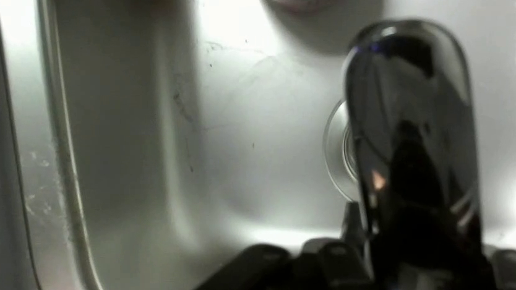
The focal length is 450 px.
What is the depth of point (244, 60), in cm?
38.2
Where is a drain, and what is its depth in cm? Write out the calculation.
Position in the image: (337, 140)
Opposite edges: (334, 109), (344, 195)
Size in pixels = √((344 − 334)² + (195 − 109)²) = 87 px
Actual size ≈ 7.8 cm
Distance from the camera = focal length × actual size / size in pixels = 450 × 7.8 / 87 = 40.3 cm
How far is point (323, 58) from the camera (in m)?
0.382
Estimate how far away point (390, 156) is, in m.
0.133
